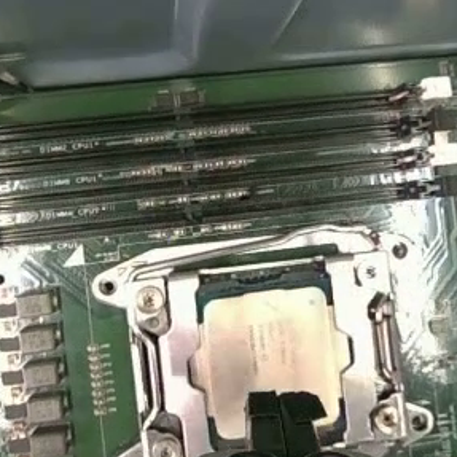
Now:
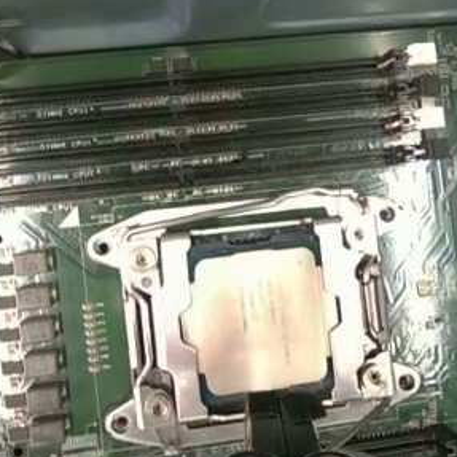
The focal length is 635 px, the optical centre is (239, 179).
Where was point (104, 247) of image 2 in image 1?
[109, 286]
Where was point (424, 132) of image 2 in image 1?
[438, 169]
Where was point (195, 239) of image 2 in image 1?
[203, 278]
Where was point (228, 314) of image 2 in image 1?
[238, 355]
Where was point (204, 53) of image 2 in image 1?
[212, 85]
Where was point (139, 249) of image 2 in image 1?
[146, 289]
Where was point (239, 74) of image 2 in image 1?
[248, 107]
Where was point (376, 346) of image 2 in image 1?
[389, 386]
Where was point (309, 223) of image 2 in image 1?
[321, 261]
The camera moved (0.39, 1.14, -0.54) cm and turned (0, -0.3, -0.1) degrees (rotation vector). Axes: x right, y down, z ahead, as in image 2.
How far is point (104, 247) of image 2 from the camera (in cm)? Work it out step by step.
Match in image 1: (109, 286)
Lens distortion: small
With the camera's turn undone = (109, 286) rotated by (0, 0.3, 0.1) degrees = (112, 286)
Parallax in y = 286 - 247 = 39 px
Pixels from centre = 286 - 179 = 107 px
Depth = (focal length * move down - pixels from centre * move ahead) / parallax = (635 * 1.14 - 107 * (-0.54)) / 39 = (723.9 - (-57.78)) / 39 = 781.68 / 39 = 20.0 cm
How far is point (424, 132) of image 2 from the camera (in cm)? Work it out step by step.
Match in image 1: (438, 169)
Lens distortion: small
With the camera's turn undone = (438, 169) rotated by (0, 0.3, 0.1) degrees = (442, 169)
Parallax in y = 169 - 132 = 37 px
Pixels from centre = 169 - 179 = -10 px
Depth = (focal length * move down - pixels from centre * move ahead) / parallax = (635 * 1.14 - (-10) * (-0.54)) / 37 = (723.9 - 5.4) / 37 = 718.5 / 37 = 19.4 cm
